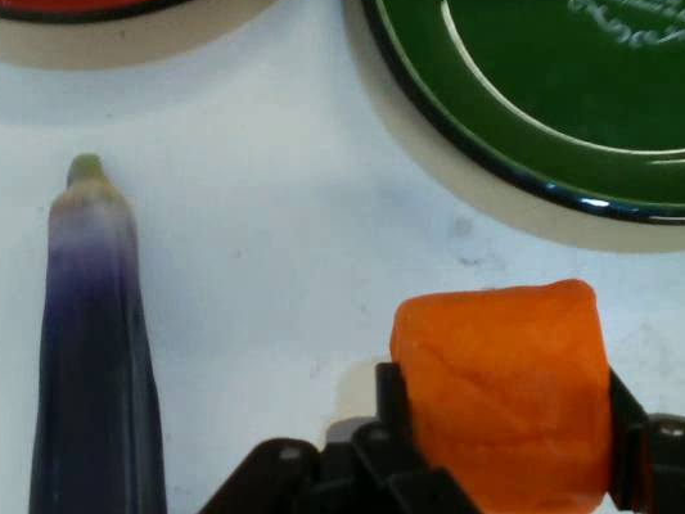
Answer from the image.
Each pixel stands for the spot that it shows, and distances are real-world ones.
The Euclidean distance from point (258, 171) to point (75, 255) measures 0.077m.
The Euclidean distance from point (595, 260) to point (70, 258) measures 0.195m.
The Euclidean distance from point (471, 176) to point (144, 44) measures 0.146m.
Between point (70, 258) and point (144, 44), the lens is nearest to point (70, 258).
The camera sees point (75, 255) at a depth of 0.285m.
